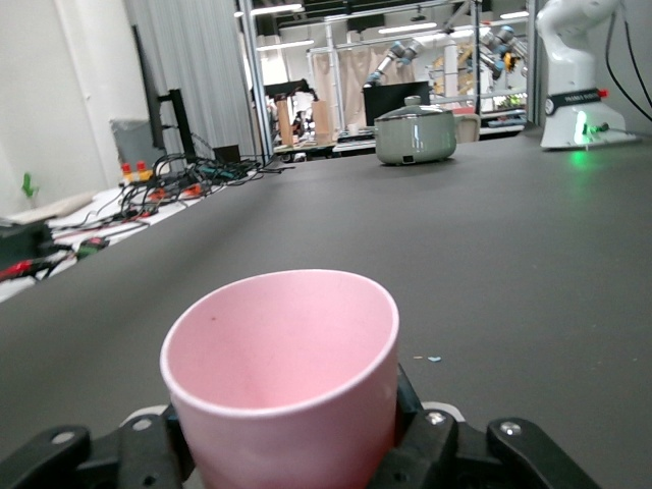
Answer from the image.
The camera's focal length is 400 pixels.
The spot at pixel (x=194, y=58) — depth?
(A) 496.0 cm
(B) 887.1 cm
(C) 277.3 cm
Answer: (C)
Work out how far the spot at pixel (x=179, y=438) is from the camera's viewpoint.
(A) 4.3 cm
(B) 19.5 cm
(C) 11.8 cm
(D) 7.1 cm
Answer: (C)
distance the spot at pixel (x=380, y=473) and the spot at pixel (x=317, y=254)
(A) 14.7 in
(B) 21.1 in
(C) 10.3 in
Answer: (A)
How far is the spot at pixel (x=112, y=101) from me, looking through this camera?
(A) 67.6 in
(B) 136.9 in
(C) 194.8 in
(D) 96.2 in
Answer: (D)
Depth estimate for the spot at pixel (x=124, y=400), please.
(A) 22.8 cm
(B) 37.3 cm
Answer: (A)
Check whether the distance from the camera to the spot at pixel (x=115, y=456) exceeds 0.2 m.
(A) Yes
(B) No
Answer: (B)
